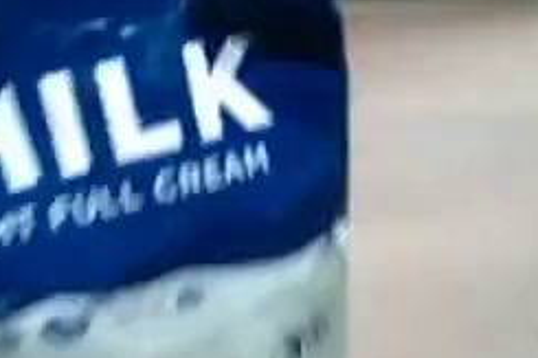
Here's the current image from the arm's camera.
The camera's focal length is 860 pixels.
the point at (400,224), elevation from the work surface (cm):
0.0
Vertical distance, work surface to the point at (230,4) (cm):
14.3
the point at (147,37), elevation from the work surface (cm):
14.0
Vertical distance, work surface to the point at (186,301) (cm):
10.2
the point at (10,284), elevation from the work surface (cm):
11.2
